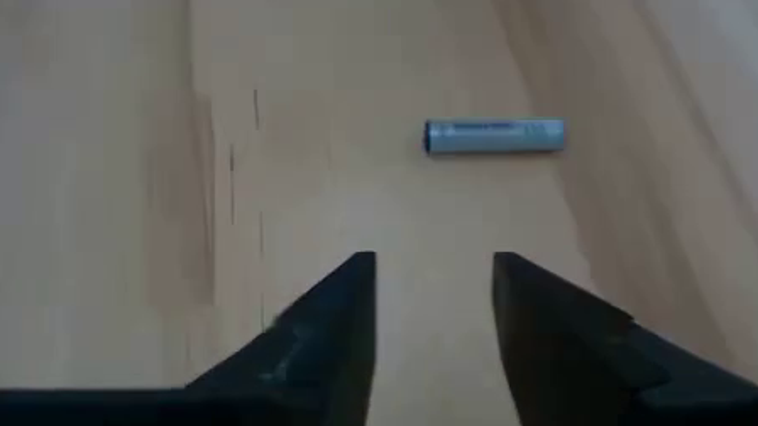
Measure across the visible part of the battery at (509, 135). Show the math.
True size ~ 4.4 cm
Edge pixels: (423, 138), (563, 134)
Apparent size = sqrt((563 - 423)**2 + (138 - 134)**2) = 140 px
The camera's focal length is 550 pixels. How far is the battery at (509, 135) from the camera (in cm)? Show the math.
Distance = focal length * true size / apparent size = 550 * 4.4 / 140 = 17.3 cm
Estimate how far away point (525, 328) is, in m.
0.087
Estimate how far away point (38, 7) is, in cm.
22.4
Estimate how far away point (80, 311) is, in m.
0.167
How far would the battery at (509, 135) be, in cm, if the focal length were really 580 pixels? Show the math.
Distance = focal length * true size / apparent size = 580 * 4.4 / 140 = 18.2 cm
